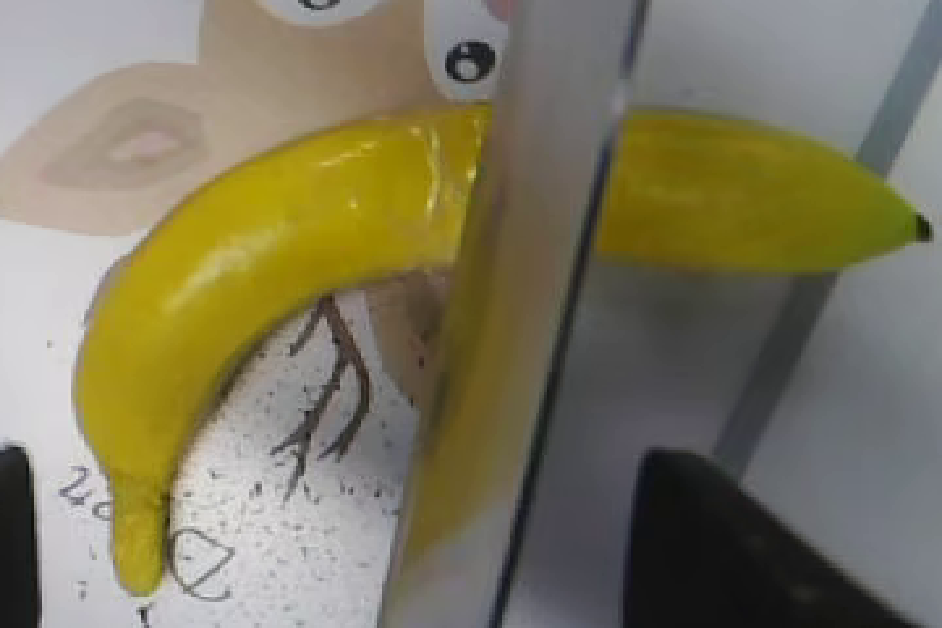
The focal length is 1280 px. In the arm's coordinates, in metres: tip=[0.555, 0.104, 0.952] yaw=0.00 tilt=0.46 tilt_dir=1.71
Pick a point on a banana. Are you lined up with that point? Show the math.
Banana: pixel (273, 234)
Spot straight below the gripper: (367, 422)
Offset right in the image ≈ -0.019 m
Offset up in the image ≈ 0.040 m
Image right, in the arm's axes = (cos(yaw), sin(yaw)) = (cos(0.00), sin(0.00)) = (1.000, 0.000)
Image up, in the arm's axes = (-sin(yaw), cos(yaw)) = (0.000, 1.000)
Move = offset right * image right + offset up * image up = -0.019 * (1.000, 0.000) + 0.040 * (0.000, 1.000) = (-0.019, 0.040) m
Goal = tip + move = (0.555, 0.104) + (-0.019, 0.040) = (0.536, 0.144) m
Distance to move = sqrt((-0.019)^2 + 0.040^2) = 0.044 m
Lined up (within 0.02 m)? 0.044 >= 0.02, so no
